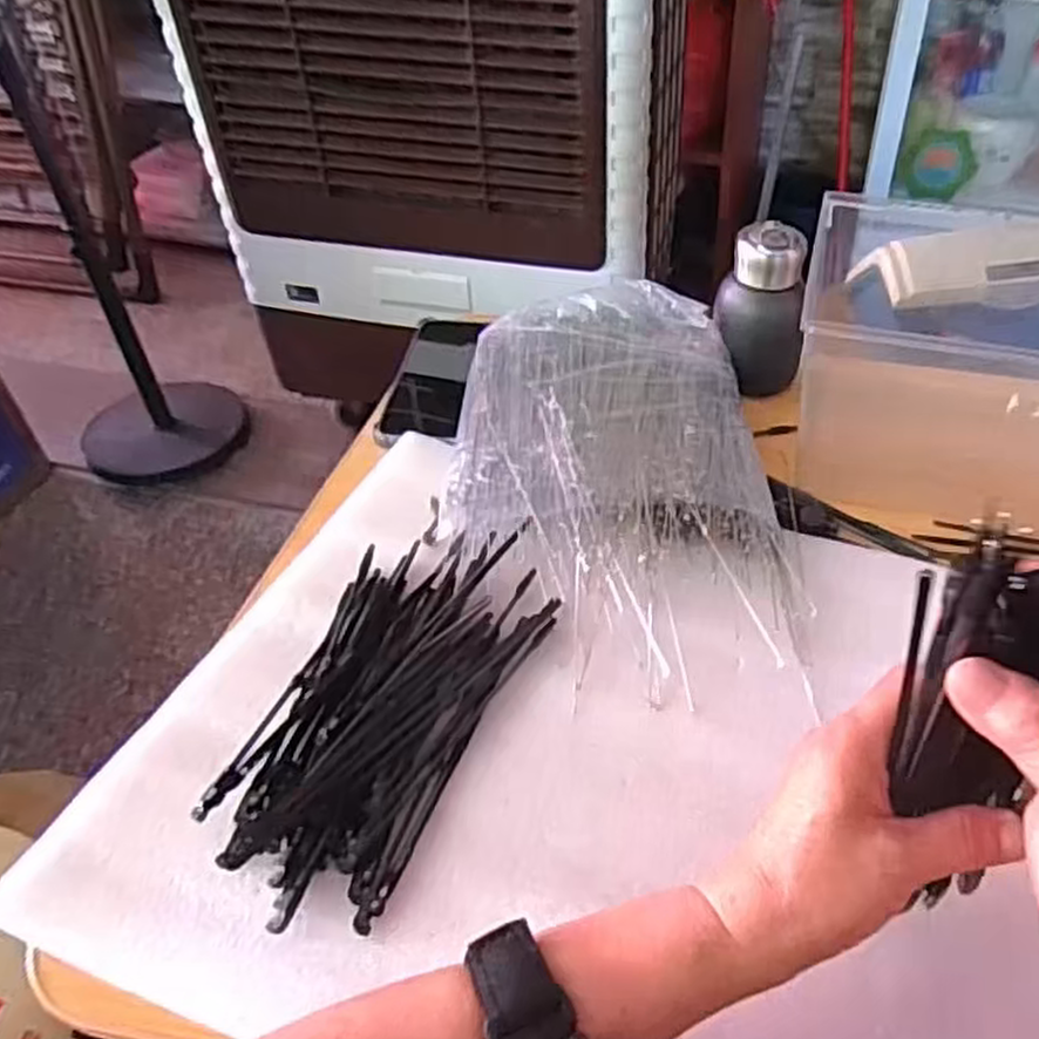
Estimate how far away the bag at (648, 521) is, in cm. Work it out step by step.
Edge pixels: (645, 279), (648, 701)
True span ≈ 28.0 cm
Span in the image = √((648 - 645)² + (701 - 279)²) = 422 px
Focal length ≈ 870 px
Depth = focal length · true span / span in the image = 870 · 28.0 / 422 = 57.7 cm
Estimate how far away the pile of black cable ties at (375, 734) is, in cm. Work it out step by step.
Edge pixels: (519, 535), (275, 904)
True span ≈ 23.9 cm
Span in the image = √((519 - 275)² + (904 - 535)²) = 442 px
Depth = focal length · true span / span in the image = 870 · 23.9 / 442 = 47.0 cm
